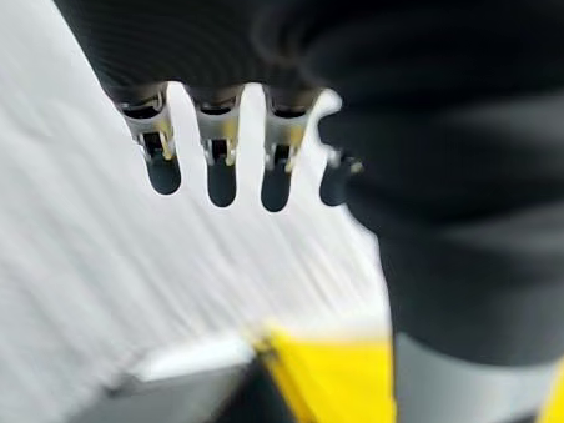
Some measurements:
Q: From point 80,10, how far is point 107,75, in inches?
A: about 1.0 in
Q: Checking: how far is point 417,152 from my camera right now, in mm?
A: about 50 mm
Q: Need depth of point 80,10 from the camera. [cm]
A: about 6.5 cm
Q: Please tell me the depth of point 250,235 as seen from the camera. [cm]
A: about 96.8 cm
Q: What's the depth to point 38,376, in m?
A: about 0.523 m
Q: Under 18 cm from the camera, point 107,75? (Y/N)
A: Y
